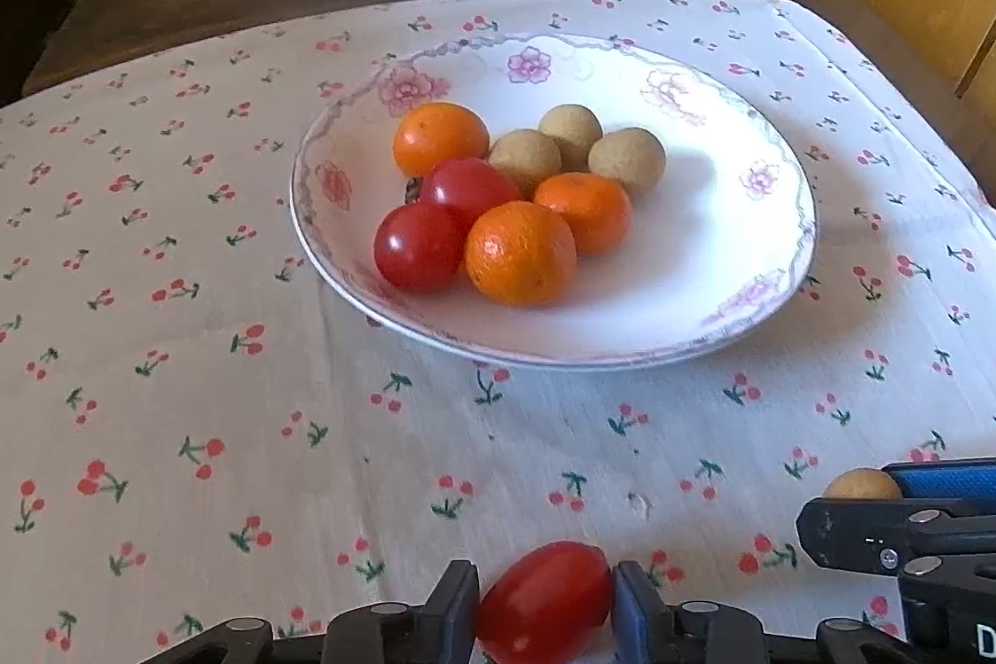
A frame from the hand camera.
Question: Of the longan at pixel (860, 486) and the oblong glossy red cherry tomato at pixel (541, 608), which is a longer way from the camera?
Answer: The more distant is the longan.

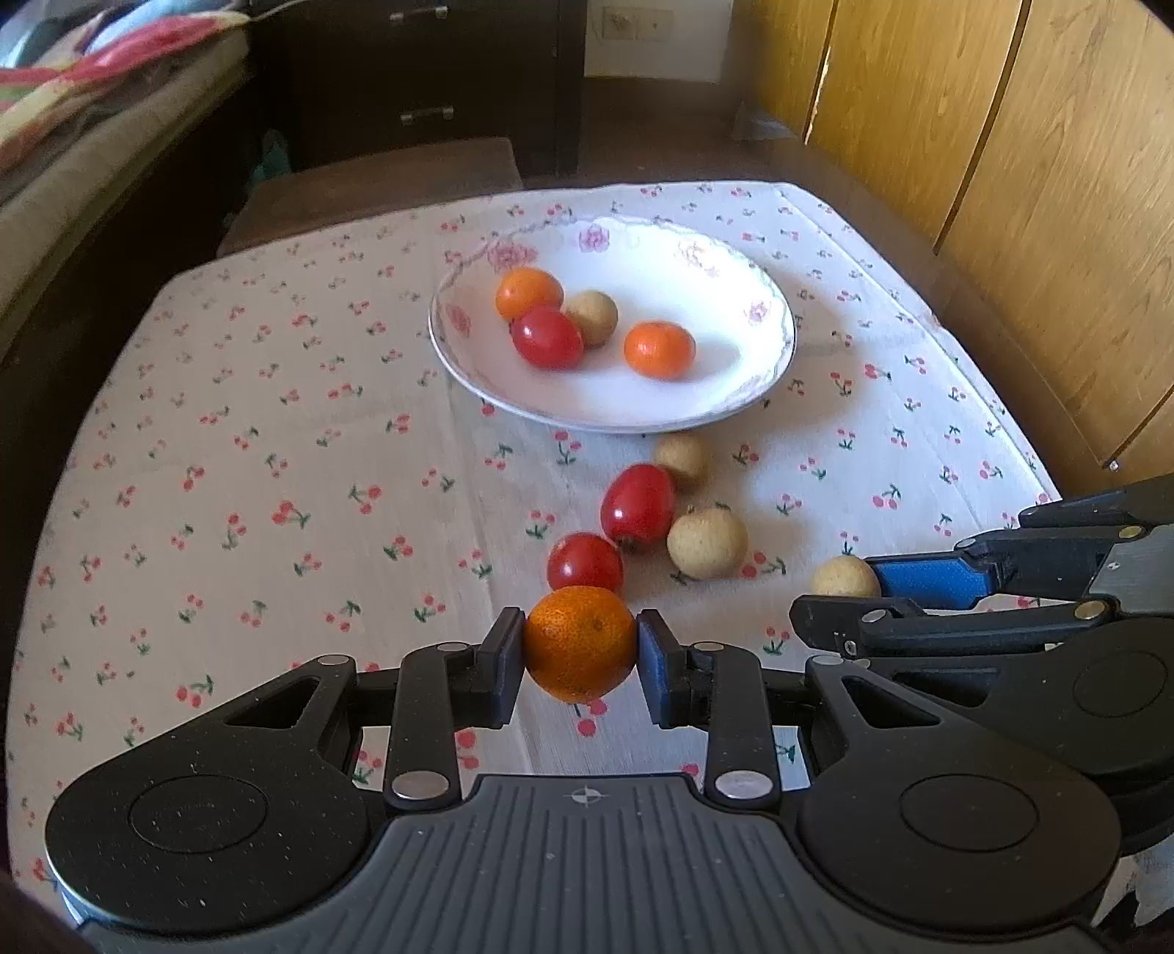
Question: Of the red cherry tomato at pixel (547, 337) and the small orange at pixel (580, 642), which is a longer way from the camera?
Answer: The more distant is the red cherry tomato.

